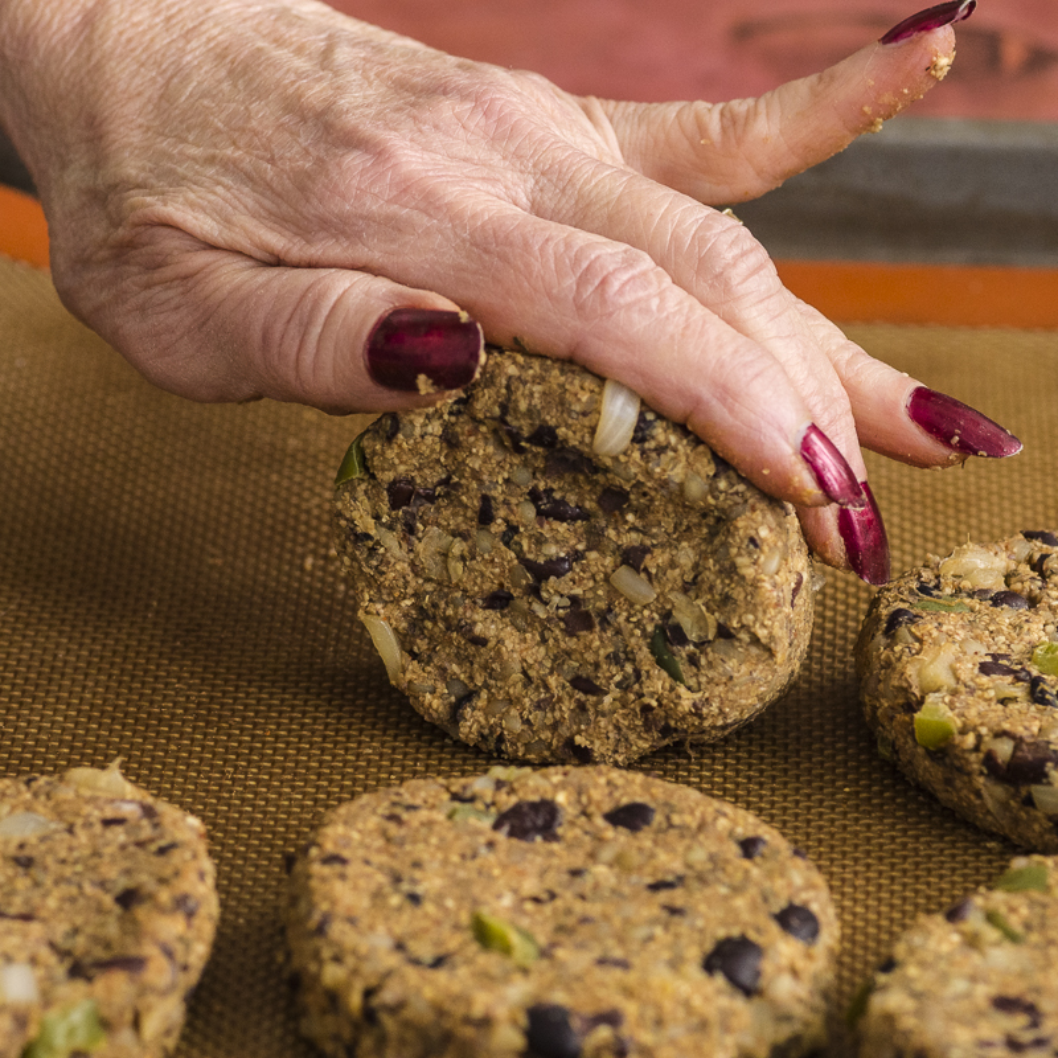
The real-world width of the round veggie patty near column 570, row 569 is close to 78 mm.
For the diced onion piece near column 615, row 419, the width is 5 mm.
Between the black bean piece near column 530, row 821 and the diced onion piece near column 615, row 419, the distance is 61 mm.
